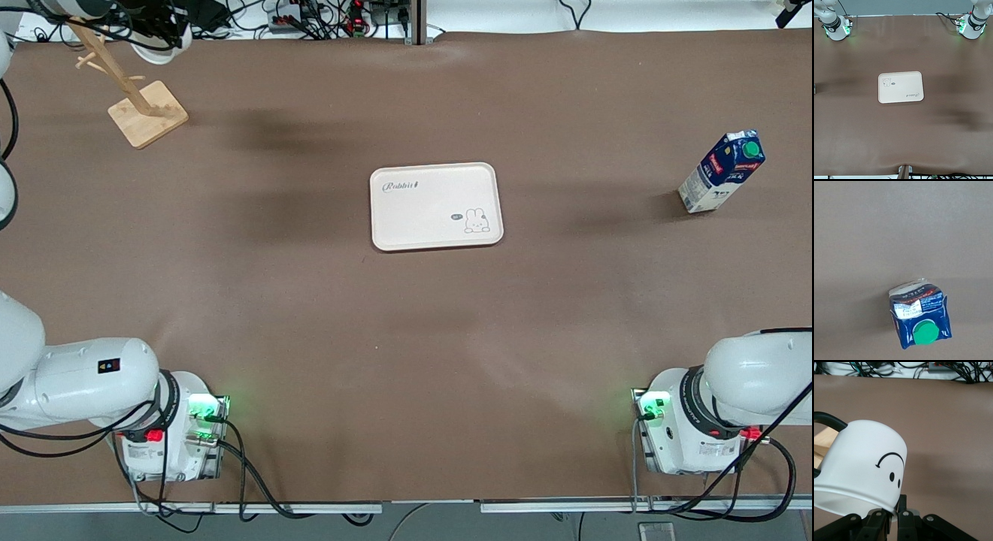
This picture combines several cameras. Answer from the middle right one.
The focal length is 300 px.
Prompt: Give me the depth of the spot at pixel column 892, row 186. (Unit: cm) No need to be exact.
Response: 58

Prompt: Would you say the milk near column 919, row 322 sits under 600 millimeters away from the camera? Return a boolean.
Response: True

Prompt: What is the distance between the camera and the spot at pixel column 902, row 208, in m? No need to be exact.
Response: 0.58

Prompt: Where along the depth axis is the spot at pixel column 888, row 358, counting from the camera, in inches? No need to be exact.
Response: 24

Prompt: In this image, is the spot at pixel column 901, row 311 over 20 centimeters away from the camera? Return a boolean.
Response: True

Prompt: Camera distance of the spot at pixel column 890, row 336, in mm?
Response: 606

